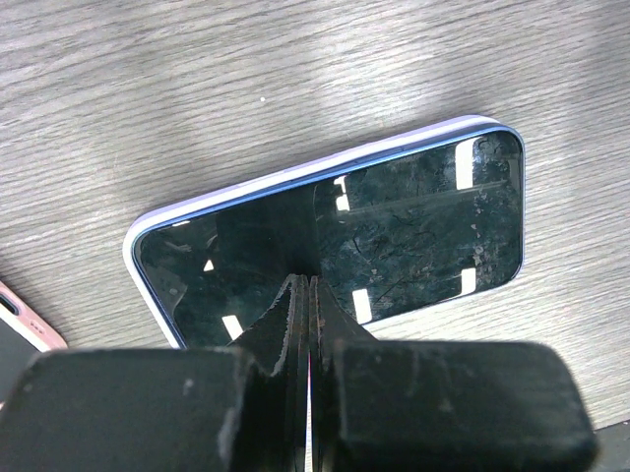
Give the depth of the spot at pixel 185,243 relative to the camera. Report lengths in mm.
139
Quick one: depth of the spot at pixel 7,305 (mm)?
141
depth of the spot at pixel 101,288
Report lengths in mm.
154
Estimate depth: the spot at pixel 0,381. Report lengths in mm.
150
